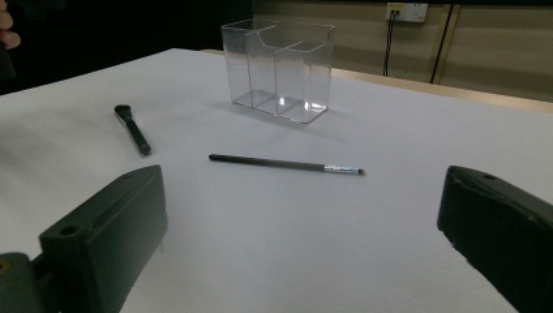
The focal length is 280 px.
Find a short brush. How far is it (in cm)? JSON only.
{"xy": [133, 129], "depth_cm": 32.8}
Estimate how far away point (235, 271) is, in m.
0.180
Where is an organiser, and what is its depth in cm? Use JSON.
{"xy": [279, 69], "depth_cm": 31.7}
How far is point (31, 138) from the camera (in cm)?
33.8
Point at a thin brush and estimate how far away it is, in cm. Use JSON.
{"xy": [283, 163], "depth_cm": 26.8}
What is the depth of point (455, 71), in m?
1.275
